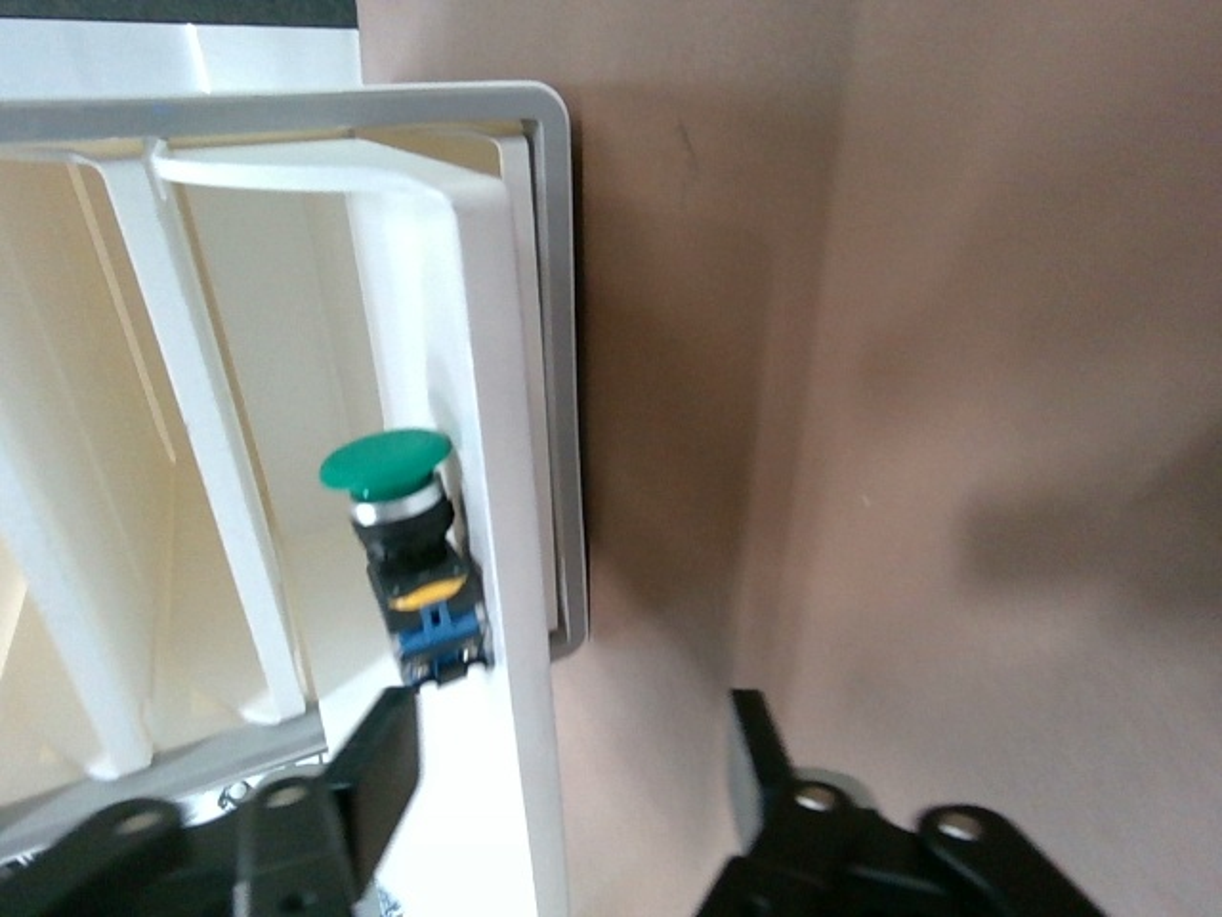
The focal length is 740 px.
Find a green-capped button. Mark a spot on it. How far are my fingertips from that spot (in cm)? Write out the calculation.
Where the fingertips would meet: pixel (570, 746), depth ≈ 16.4 cm
Green-capped button: pixel (384, 467), depth ≈ 19.9 cm
Ahead = object depth − fingertip depth = 19.9 − 16.4 = 3.5 cm
Right of the fingertips ≈ -5.2 cm
Down from the fingertips ≈ -6.2 cm
Straight-line distance = √(ahead² + right² + down²) = √(3.5² + (-5.2)² + (-6.2)²) = 8.8 cm
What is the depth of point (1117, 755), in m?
0.14
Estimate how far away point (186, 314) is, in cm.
25.4
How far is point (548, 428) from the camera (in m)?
0.35
